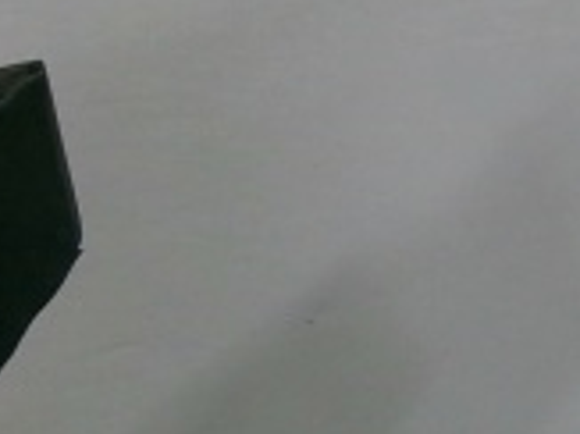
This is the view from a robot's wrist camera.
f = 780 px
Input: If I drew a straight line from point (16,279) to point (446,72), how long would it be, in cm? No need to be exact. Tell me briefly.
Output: In the real scene, point (16,279) and point (446,72) are separated by 11 cm, point to point.
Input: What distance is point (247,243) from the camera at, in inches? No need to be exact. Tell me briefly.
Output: Seen from the camera, point (247,243) lies at a depth of 6 in.
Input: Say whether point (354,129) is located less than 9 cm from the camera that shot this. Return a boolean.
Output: False
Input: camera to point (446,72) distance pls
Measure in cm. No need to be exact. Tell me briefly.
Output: The camera is separated from point (446,72) by 17 cm.
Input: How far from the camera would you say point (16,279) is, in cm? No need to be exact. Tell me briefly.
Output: The depth of point (16,279) is 8 cm.
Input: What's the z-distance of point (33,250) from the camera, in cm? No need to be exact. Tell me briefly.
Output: The depth of point (33,250) is 9 cm.
